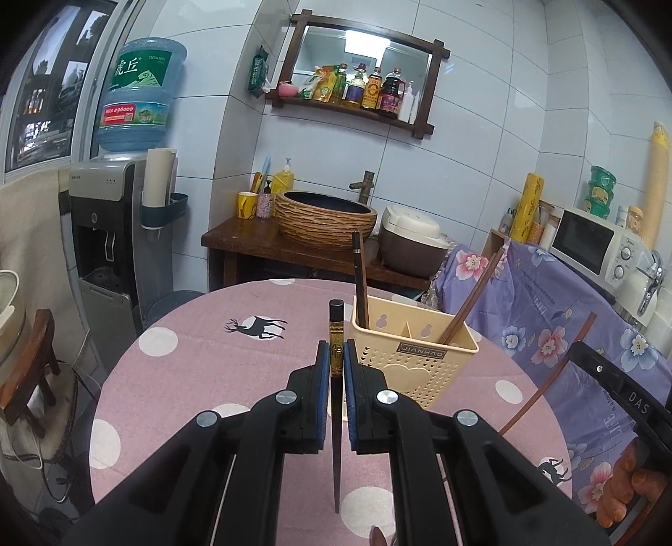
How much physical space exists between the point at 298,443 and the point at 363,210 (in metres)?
1.016

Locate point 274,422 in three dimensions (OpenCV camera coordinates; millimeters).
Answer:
(-17, 39, 62)

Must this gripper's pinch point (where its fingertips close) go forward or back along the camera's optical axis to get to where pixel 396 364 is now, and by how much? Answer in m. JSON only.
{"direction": "forward", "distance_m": 0.122}

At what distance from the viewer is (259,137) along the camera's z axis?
1.043 m

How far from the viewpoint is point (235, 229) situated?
88.1 cm

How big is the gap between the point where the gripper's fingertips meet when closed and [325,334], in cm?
34.2

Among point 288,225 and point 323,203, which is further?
point 323,203

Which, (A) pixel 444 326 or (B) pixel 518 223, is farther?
(B) pixel 518 223

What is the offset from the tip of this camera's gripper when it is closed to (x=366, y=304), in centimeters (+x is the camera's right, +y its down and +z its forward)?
(3.5, -0.9, 16.1)

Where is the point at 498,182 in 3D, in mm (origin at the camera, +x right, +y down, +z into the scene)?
(870, -537, 1114)

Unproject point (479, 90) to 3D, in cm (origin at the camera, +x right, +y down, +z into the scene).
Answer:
(73.2, -98.2, 89.8)

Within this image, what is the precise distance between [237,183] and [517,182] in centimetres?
144.4

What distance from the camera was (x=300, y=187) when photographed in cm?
115.5

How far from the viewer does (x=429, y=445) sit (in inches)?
2.06

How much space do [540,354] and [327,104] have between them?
128.4 centimetres

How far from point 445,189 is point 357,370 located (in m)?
1.285

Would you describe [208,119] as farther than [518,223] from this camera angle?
No

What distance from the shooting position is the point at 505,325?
907 mm

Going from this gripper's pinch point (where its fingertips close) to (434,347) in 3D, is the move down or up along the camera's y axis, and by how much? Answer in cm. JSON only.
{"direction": "down", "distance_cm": 3.1}

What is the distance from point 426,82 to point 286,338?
124.2 centimetres

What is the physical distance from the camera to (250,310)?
1.568ft

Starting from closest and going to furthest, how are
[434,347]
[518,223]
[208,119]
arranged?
[434,347] → [208,119] → [518,223]

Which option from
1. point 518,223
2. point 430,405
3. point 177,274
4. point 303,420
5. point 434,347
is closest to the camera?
point 303,420

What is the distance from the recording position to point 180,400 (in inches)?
10.32

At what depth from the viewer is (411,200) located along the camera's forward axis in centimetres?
118.4

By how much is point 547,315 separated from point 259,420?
3.481 feet

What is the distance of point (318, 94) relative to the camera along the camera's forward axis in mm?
889
